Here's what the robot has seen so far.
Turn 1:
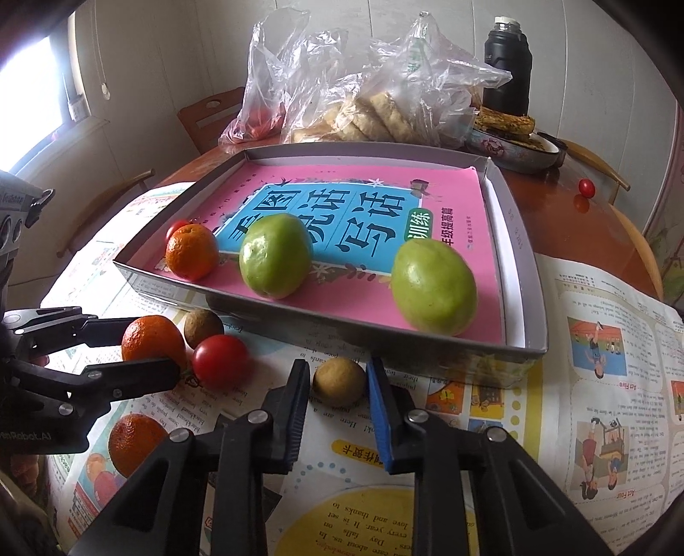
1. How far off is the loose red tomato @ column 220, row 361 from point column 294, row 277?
5.8 cm
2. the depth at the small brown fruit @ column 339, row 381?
10.8 cm
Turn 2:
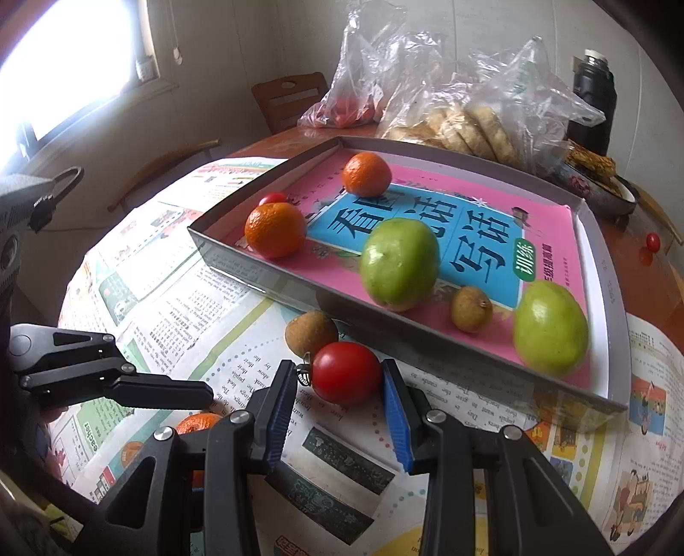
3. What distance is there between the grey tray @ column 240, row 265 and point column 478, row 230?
17.9 cm
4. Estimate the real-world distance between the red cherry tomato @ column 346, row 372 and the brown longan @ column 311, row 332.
2.8 cm
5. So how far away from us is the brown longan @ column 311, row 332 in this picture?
12.2 cm
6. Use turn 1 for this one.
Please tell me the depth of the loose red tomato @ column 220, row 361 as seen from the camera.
11.5 cm
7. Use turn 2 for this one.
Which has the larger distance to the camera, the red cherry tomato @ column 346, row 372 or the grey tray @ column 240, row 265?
the grey tray
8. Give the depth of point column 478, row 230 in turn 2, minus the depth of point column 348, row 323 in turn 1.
7.8 cm
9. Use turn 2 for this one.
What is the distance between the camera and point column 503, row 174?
21.3 cm
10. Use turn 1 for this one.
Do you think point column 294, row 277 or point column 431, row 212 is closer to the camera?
point column 294, row 277
